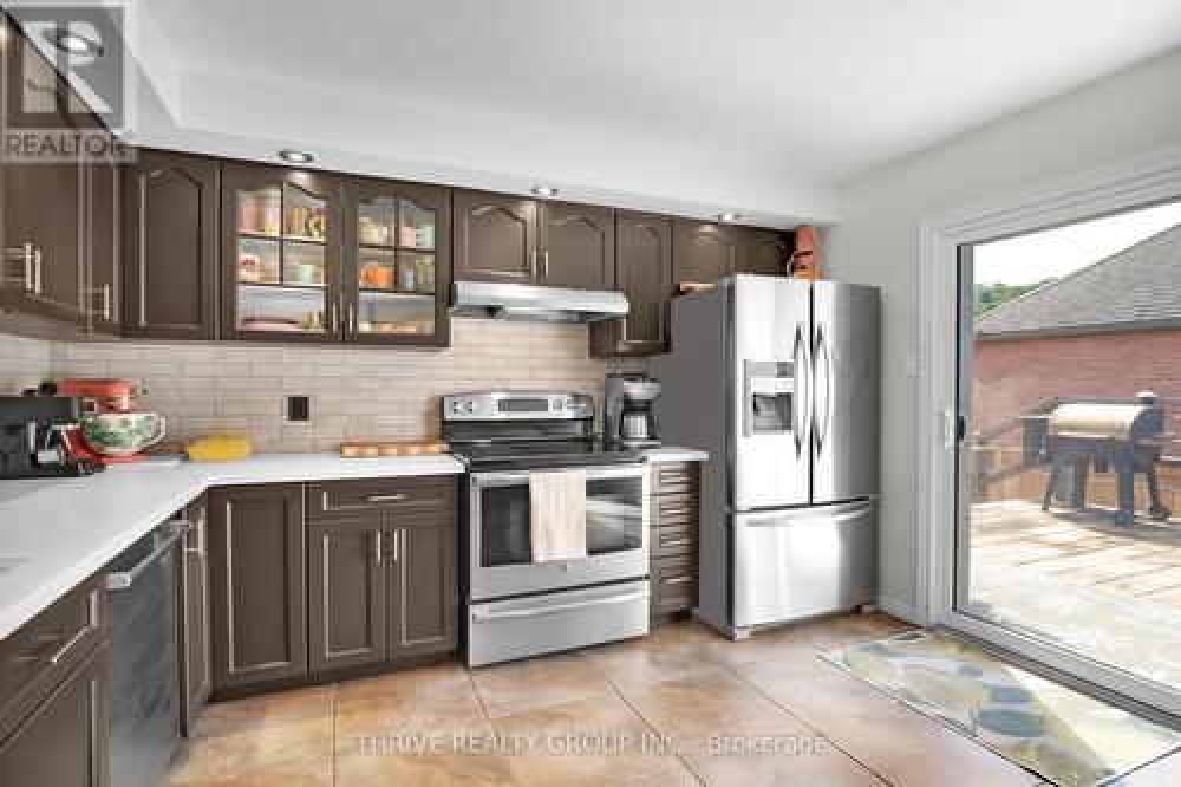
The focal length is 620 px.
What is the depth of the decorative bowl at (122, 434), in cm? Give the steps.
Edges: (80, 431), (166, 428)
Actual size ≈ 33.6 cm
Apparent size = √((166 − 80)² + (431 − 428)²) = 86 px
Distance = focal length × actual size / apparent size = 620 × 33.6 / 86 = 242.2 cm
